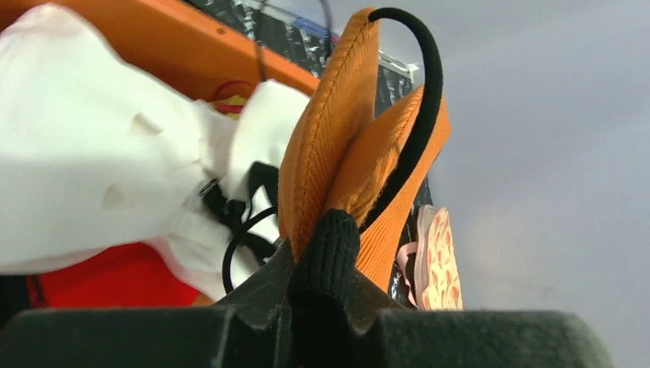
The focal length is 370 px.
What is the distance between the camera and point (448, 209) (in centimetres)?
89.3

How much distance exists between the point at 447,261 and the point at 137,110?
2.312 feet

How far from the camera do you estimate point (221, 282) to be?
0.927 ft

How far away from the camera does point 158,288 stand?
0.859 feet

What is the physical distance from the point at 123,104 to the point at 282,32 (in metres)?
0.34

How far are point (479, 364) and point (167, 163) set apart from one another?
246mm

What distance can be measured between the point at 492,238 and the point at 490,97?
1.045 ft

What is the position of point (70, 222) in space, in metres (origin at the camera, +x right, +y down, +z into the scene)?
(-0.138, 0.021, 0.195)

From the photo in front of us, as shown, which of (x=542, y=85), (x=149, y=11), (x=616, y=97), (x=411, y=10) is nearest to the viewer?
(x=149, y=11)

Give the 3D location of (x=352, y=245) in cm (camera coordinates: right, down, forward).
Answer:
(0.7, 1.6, 9.7)

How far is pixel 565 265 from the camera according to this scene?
0.75m

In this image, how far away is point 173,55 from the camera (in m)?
0.29

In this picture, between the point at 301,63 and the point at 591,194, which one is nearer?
the point at 301,63

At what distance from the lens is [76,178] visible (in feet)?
0.66

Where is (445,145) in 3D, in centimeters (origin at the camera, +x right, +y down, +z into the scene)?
(29.1, -9.3, 89.4)

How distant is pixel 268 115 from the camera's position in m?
0.28

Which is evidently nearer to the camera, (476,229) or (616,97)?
(616,97)

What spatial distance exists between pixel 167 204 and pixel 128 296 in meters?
0.07

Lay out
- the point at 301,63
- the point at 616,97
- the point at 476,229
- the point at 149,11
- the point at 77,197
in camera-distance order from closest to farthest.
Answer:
the point at 77,197
the point at 149,11
the point at 301,63
the point at 616,97
the point at 476,229

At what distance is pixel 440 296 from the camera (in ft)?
2.41

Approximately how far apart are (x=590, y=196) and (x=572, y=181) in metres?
0.04

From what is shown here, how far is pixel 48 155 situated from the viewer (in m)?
0.19
